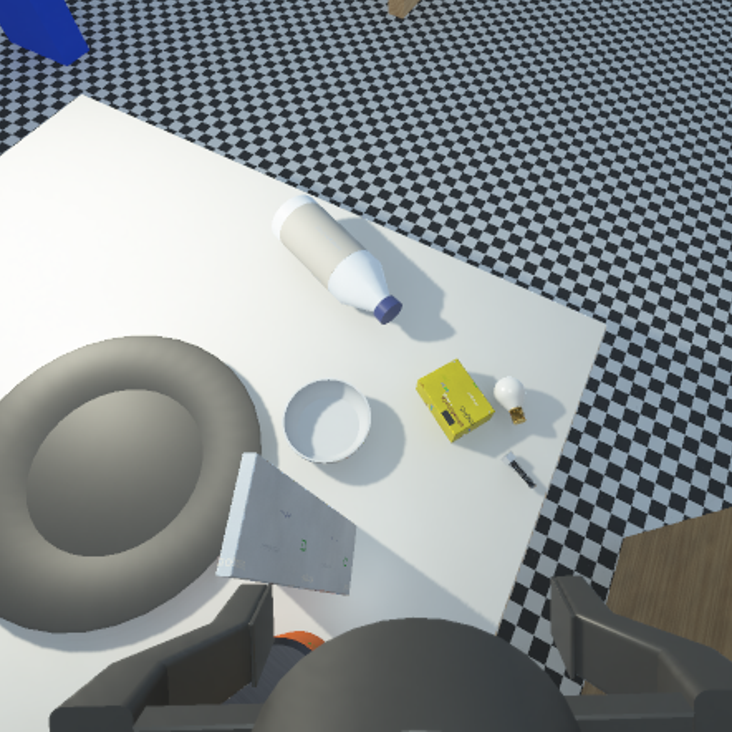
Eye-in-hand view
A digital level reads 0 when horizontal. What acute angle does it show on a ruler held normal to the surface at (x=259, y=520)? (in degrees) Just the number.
11
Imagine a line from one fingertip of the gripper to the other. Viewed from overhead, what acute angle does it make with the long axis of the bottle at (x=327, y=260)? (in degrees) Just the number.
49
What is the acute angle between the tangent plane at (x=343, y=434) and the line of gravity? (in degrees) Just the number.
90
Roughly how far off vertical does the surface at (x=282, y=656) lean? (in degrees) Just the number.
90
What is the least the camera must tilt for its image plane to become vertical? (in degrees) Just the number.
65
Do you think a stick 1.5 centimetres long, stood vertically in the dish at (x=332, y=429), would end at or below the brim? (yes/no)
yes
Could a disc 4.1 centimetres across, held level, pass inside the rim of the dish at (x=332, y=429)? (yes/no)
yes
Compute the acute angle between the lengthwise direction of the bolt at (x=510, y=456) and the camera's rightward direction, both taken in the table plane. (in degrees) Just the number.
54
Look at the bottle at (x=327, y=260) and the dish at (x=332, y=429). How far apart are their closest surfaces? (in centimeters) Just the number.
7.4
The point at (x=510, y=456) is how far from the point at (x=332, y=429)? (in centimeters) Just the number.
17.7
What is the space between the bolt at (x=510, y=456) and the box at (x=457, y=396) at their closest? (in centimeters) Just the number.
3.7
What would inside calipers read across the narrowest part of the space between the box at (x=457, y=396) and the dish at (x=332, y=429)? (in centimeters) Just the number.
5.5
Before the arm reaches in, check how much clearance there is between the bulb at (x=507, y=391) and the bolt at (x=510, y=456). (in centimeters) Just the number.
2.6
